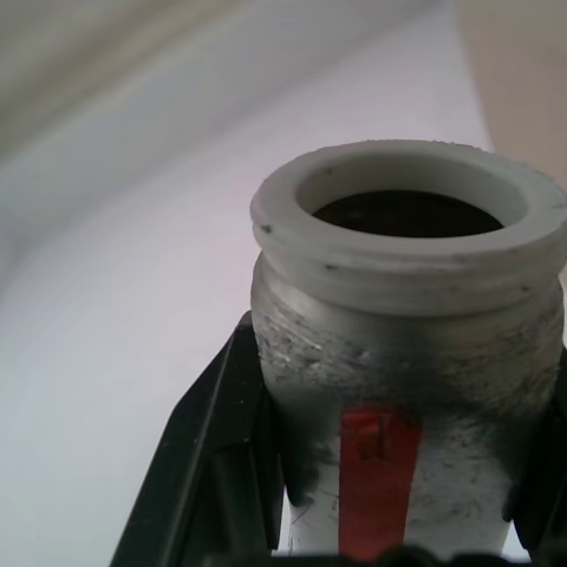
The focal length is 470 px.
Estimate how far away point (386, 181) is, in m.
0.071
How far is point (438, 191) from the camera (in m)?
0.070
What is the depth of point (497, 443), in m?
0.063
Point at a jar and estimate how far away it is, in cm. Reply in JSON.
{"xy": [409, 354], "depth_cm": 5.6}
